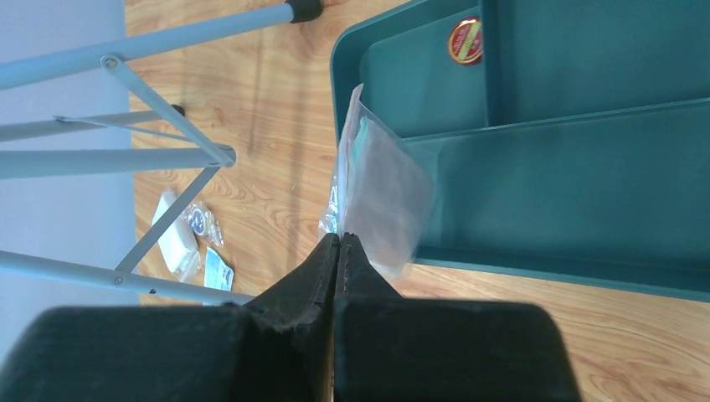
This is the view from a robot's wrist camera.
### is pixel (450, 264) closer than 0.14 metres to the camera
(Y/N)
N

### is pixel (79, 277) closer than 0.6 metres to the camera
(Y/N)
Y

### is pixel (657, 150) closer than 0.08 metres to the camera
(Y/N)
N

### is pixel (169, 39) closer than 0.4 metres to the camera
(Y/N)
Y

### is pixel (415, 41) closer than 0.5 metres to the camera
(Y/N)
Y

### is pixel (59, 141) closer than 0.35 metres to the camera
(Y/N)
N

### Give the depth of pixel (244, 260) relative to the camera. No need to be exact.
0.41 metres

